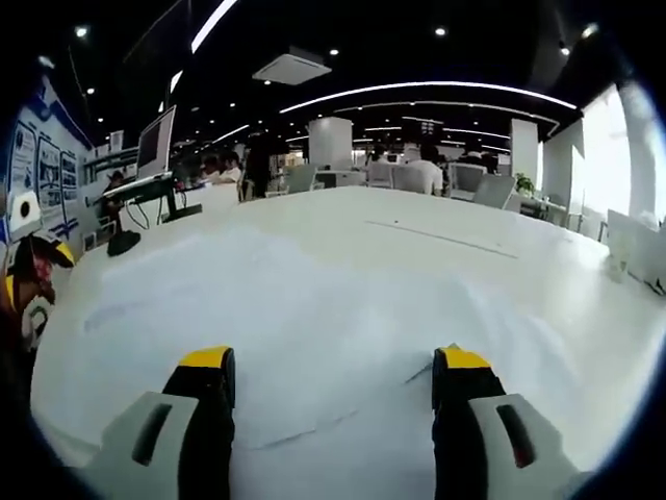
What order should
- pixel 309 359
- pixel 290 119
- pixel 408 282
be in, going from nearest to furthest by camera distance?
pixel 309 359
pixel 408 282
pixel 290 119

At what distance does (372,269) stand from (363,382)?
140 mm

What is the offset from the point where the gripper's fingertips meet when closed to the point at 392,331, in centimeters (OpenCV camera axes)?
(2.9, -0.2, 1.2)

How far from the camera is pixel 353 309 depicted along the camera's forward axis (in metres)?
0.17

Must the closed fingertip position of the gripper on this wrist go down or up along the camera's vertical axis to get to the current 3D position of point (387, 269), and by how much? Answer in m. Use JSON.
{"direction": "up", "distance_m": 0.038}

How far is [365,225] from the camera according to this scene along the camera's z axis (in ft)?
1.27

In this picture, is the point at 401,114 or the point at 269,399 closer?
the point at 269,399

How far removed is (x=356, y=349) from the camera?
126 mm

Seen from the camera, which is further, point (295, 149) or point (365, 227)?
point (295, 149)

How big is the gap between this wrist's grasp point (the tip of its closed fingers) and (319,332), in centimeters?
2.4

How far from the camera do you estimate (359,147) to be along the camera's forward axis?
18.463ft

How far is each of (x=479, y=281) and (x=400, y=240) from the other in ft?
0.47

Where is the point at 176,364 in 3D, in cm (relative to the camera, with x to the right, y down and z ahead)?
(-10.0, 7.1, 10.0)

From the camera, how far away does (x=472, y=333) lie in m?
0.13

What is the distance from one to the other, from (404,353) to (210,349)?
11.0cm

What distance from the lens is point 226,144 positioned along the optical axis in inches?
181.24

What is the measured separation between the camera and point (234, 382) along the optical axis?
0.302 feet

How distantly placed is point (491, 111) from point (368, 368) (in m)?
6.37

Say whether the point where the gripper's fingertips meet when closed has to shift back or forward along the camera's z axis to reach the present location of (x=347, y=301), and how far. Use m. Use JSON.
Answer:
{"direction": "forward", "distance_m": 0.048}

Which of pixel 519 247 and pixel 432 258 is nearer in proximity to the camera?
pixel 432 258

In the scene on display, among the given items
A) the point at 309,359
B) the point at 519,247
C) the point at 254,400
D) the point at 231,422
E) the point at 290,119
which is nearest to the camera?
the point at 231,422

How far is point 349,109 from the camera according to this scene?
5.12 m

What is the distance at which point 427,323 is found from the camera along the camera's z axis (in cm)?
14.5

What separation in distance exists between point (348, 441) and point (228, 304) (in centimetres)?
14.1

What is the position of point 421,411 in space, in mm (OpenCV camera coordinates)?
(43, 78, 80)

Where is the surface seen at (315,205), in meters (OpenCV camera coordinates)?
(-0.047, -0.126, 0.576)

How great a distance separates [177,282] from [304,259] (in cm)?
15.1
